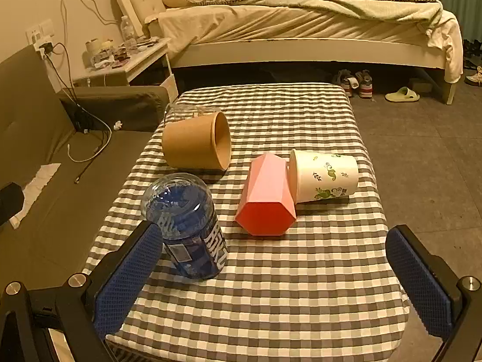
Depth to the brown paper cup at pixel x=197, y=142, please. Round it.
Approximately 0.36 m.

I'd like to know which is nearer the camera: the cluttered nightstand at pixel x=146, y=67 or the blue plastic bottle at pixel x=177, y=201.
The blue plastic bottle, by the look of it.

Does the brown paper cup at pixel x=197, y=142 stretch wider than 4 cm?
yes

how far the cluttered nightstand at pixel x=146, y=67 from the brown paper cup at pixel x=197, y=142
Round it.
The distance is about 1.08 m.

